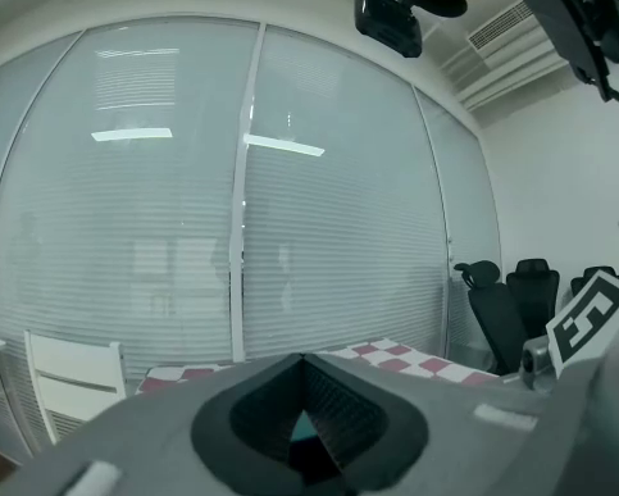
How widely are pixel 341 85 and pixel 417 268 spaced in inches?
37.82

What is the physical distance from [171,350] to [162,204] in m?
0.426

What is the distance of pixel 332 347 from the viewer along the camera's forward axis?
0.619 metres

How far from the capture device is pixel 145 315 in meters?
0.417

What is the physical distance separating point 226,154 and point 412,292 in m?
0.918

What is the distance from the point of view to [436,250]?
906 millimetres

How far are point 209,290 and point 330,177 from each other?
1.846 ft

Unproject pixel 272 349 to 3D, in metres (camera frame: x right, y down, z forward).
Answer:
(-0.114, 0.317, 0.551)

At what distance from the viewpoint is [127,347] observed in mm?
379

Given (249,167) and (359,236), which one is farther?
(359,236)

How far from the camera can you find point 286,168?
0.637 m

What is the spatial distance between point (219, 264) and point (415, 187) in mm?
943

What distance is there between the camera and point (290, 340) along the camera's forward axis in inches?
22.70

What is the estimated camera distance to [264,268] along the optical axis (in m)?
0.574

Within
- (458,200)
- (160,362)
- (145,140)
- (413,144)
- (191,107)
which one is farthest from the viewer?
(458,200)

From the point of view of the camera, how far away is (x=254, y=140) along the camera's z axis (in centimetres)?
60.4

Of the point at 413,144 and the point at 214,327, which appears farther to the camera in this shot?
the point at 413,144

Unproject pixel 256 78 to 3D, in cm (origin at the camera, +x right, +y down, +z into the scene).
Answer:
(-20.5, -69.8, 63.4)

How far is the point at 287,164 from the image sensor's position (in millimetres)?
641

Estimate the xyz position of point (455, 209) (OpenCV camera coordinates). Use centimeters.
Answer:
(89.6, -24.1, 103.0)

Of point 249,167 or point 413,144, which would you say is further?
point 413,144

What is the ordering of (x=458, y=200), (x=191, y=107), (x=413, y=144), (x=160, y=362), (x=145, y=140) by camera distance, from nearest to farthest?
1. (x=160, y=362)
2. (x=145, y=140)
3. (x=191, y=107)
4. (x=413, y=144)
5. (x=458, y=200)

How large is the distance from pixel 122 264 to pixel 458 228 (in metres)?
1.559
